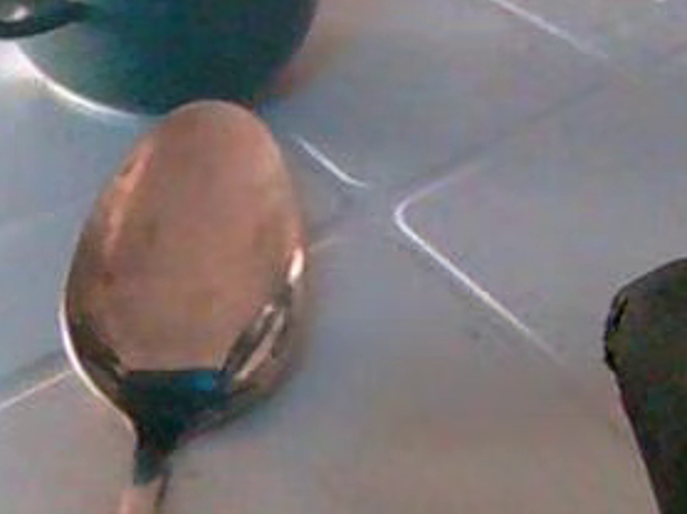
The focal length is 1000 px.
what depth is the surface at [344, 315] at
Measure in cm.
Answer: ~17 centimetres
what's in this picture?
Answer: a shiny metal spoon lies on a greyish tiled surface, with part of a dark teal rounded object behind it and a dark object at the right edge.
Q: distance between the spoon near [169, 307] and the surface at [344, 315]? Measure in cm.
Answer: ~3 centimetres
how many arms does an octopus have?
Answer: an octopus has eight arms.
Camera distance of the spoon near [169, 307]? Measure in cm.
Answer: ~16 centimetres
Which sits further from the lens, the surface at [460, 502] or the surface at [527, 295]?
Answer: the surface at [527, 295]
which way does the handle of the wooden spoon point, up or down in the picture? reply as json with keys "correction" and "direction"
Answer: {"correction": "the spoon is shiny metal, not wooden", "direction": "down"}
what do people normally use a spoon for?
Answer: eating, stirring or scooping food
